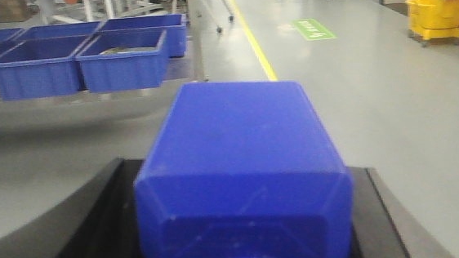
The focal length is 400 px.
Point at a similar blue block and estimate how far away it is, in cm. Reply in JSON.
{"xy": [244, 182], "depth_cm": 7.9}
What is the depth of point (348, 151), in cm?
195.2
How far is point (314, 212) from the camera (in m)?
0.074
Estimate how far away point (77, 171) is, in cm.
190.6
